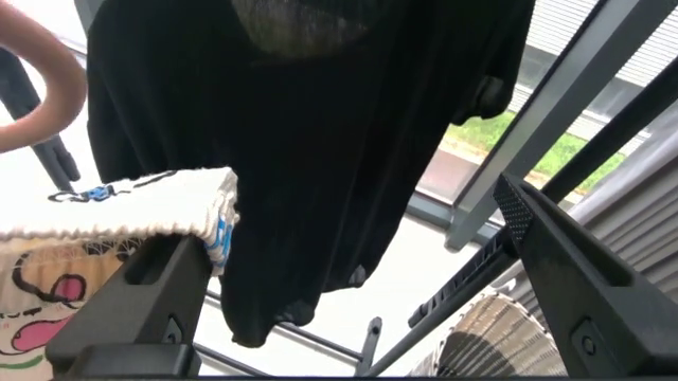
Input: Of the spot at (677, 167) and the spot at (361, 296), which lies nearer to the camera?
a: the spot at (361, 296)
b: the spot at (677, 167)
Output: b
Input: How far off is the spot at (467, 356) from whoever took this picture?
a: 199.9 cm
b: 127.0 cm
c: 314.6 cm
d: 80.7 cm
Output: d
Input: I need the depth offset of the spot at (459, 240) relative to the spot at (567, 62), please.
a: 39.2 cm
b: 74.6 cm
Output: a
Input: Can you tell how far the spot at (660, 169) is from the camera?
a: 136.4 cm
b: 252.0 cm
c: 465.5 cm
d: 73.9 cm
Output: d
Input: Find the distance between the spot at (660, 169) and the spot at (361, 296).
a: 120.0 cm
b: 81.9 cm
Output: b
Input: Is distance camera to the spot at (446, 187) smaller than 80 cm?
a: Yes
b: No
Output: b
